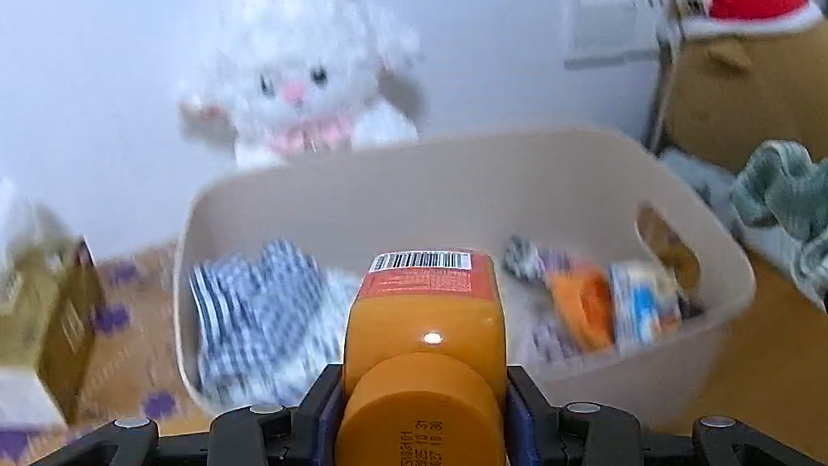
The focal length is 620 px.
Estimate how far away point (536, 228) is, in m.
0.471
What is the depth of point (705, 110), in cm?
58.6
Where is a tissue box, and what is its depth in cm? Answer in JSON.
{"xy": [25, 380], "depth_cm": 32.3}
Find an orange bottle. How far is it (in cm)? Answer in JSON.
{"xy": [420, 444], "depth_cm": 11.4}
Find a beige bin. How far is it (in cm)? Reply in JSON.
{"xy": [576, 189], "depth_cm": 45.2}
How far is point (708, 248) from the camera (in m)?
0.341
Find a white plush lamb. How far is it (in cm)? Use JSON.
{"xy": [301, 55], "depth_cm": 38.3}
